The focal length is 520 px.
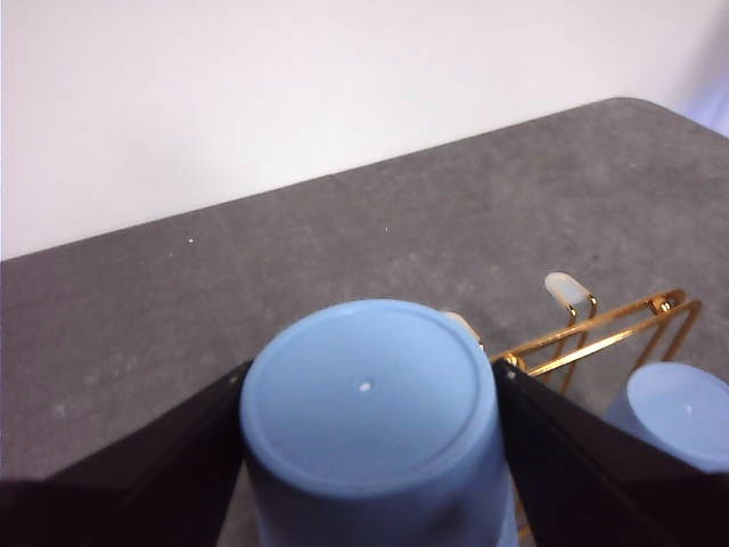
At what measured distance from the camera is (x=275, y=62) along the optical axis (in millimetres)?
564

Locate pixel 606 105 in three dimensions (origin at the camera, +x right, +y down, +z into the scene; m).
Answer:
(0.394, -0.286, 0.879)

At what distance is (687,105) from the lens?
0.995 meters

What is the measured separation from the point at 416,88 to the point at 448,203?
0.159 m

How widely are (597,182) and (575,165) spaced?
0.047 metres

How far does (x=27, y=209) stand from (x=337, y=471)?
22.24 inches

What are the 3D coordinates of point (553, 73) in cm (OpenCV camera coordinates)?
(26.9, -30.1, 77.8)

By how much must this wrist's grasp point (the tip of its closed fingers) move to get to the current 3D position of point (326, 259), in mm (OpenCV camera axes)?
(-51, -43, 433)

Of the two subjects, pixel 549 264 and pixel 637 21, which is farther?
pixel 637 21

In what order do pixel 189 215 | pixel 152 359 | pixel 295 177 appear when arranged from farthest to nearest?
pixel 295 177
pixel 189 215
pixel 152 359

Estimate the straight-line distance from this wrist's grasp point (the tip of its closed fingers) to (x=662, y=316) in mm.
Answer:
197

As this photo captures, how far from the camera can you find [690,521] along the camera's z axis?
0.063 meters

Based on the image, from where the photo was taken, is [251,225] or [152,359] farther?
[251,225]

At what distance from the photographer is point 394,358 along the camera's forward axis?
0.113 metres

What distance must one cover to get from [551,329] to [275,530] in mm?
433

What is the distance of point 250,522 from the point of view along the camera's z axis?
0.354m

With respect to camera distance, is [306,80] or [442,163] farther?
[442,163]

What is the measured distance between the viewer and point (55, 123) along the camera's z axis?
0.495 meters

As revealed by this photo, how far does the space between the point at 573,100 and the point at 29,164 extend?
2.478 ft

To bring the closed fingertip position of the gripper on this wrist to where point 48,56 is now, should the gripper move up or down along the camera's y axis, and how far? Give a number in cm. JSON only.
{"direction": "up", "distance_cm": 22.0}

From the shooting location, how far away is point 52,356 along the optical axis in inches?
18.01

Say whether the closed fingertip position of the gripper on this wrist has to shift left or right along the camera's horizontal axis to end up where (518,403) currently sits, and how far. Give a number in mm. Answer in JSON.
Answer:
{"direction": "right", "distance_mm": 31}

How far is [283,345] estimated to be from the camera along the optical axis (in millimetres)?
120

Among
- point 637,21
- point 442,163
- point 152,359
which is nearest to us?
point 152,359

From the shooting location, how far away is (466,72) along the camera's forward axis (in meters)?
0.698

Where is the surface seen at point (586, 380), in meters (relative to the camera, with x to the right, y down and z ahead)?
(0.184, 0.092, 0.450)

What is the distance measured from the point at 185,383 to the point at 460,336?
1.235 feet
